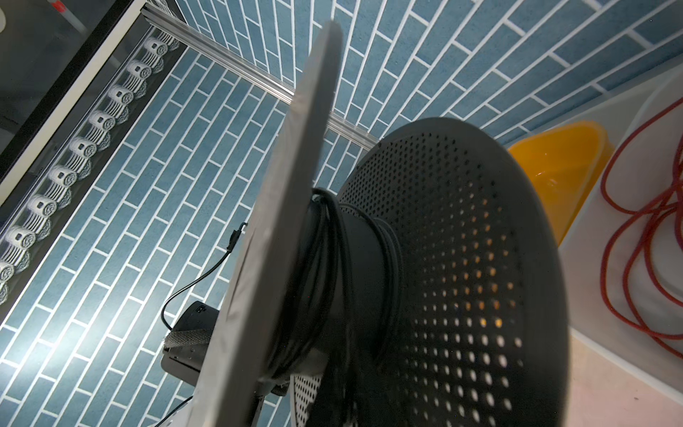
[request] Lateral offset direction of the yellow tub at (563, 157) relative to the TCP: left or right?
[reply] My answer: right.
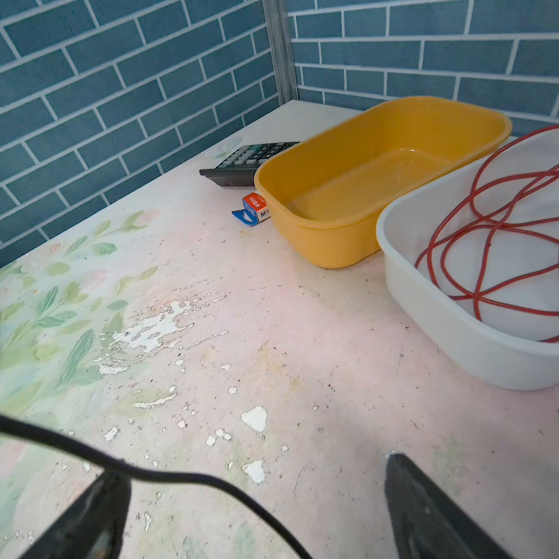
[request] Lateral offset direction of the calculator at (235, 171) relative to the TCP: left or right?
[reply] My answer: left.
